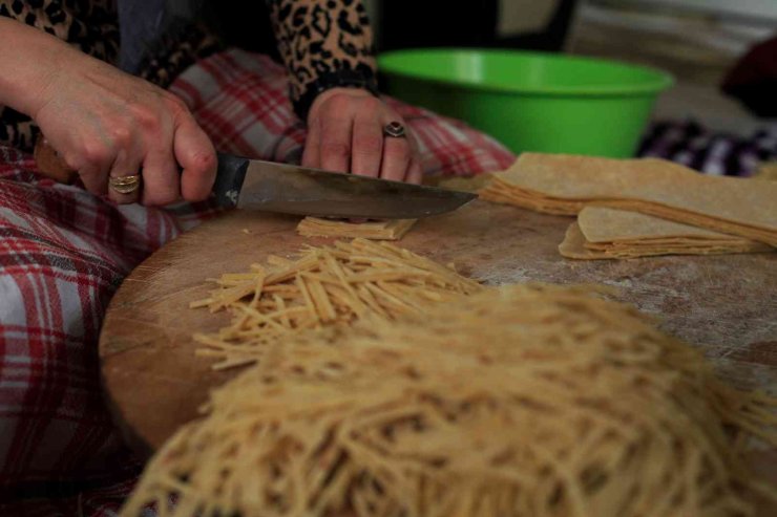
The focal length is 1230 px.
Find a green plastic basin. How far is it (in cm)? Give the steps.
Location: (531, 95)
Edges: (382, 72), (649, 114)
Size in pixels = √((649 − 382)² + (114 − 72)²) = 270 px
True size ≈ 30.7 cm
Distance = focal length × true size ÷ size in pixels = 1230 × 30.7 ÷ 270 = 139.9 cm
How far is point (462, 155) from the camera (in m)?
1.149
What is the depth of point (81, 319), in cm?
82.4
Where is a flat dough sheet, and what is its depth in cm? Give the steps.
Location: (645, 236)
Edges: (567, 232), (773, 249)
Size in pixels = √((773 − 567)² + (249 − 232)²) = 207 px
True size ≈ 15.3 cm
Distance = focal length × true size ÷ size in pixels = 1230 × 15.3 ÷ 207 = 90.9 cm
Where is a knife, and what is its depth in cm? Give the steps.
Location: (303, 189)
Edges: (36, 157), (474, 198)
Size in pixels = √((474 − 36)² + (198 − 157)²) = 440 px
True size ≈ 31.6 cm
Distance = focal length × true size ÷ size in pixels = 1230 × 31.6 ÷ 440 = 88.3 cm
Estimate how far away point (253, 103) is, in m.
1.145
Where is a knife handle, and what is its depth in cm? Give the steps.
Location: (221, 186)
Edges: (36, 160), (242, 179)
Size in pixels = √((242 − 36)² + (179 − 160)²) = 207 px
True size ≈ 14.6 cm
Distance = focal length × true size ÷ size in pixels = 1230 × 14.6 ÷ 207 = 86.8 cm
